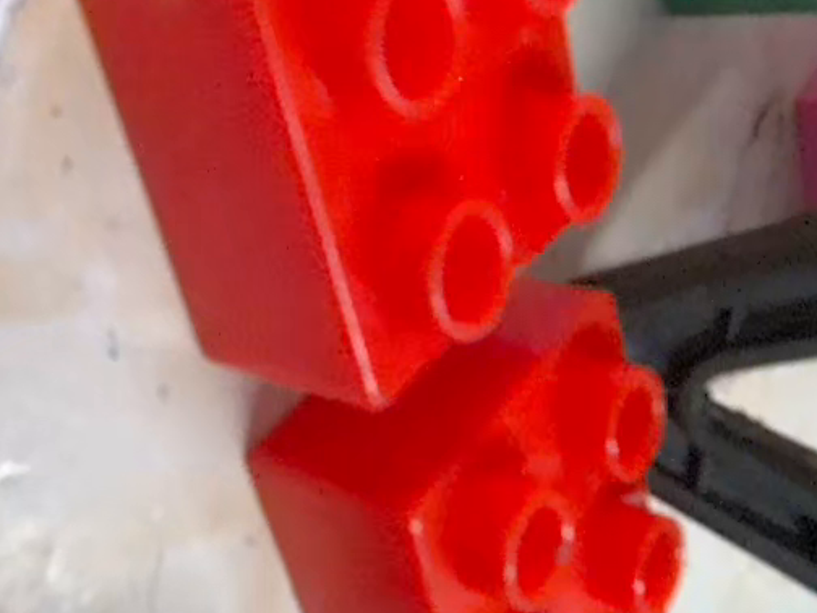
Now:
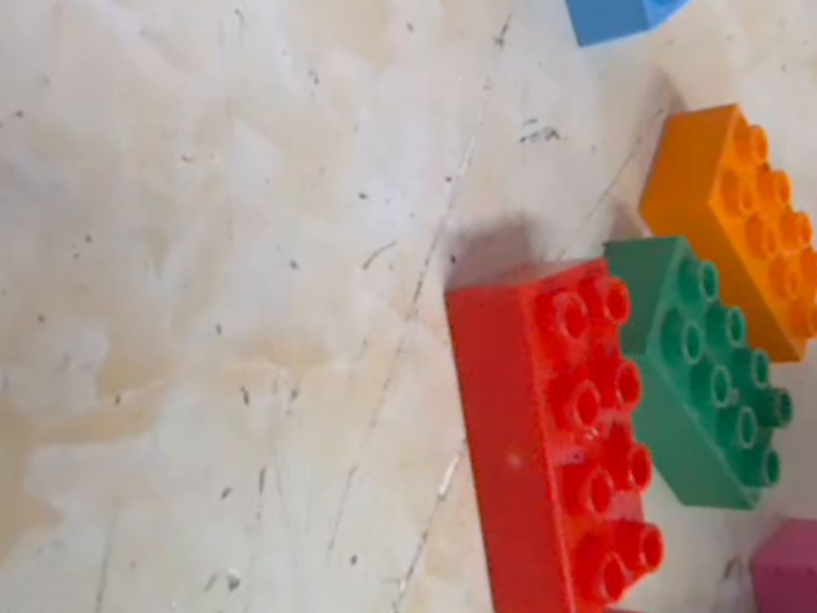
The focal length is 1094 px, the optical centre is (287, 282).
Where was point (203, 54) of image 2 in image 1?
out of view
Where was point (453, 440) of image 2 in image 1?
out of view
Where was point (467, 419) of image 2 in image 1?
out of view
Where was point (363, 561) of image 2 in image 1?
out of view
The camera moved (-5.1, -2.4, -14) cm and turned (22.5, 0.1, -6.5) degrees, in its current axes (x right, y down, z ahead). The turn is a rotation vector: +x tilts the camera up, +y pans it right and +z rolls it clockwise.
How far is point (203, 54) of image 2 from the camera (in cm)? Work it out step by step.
In image 1: out of view, so can't triangulate
Depth by eye ≈ 17.7 cm
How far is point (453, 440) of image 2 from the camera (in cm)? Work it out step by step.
In image 1: out of view, so can't triangulate
Depth by eye ≈ 21.7 cm
